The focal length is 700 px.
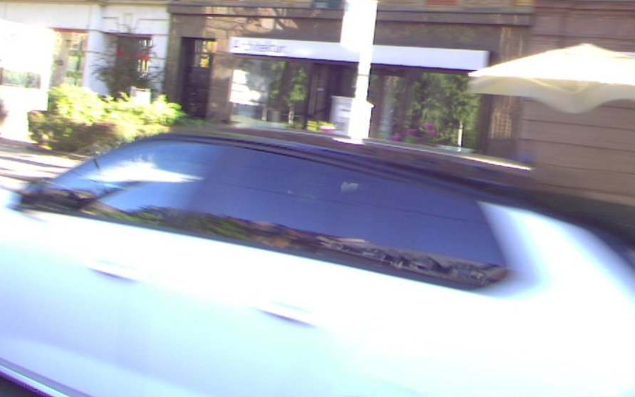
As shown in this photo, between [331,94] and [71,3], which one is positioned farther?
[71,3]

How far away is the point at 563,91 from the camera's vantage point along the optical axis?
12.2 meters

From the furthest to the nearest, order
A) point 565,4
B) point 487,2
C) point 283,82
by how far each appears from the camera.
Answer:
point 283,82
point 487,2
point 565,4

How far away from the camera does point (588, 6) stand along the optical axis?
1448 centimetres

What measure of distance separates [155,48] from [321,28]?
6.26m

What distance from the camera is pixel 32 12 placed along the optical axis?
25381 mm

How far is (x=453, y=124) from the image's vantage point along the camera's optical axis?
22.8m

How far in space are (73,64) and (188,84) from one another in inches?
247

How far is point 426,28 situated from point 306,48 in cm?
334

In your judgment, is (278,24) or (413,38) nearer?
(413,38)

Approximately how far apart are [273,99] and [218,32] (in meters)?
2.96

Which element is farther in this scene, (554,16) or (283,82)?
(283,82)

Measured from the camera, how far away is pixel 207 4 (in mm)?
20977

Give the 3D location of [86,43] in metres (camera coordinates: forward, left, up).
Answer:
(23.71, 7.68, 5.00)

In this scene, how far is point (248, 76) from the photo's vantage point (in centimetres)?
2052

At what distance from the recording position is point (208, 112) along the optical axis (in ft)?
68.8

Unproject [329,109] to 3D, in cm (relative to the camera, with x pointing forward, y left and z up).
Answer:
(1878, -34, 230)

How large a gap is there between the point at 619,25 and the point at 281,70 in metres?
11.4

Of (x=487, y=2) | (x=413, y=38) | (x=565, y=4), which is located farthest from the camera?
(x=413, y=38)

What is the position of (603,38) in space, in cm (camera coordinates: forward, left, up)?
(1448, -612, 327)

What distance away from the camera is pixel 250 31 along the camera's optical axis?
20.0m

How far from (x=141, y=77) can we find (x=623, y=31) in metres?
13.7

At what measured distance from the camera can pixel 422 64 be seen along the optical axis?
1643cm
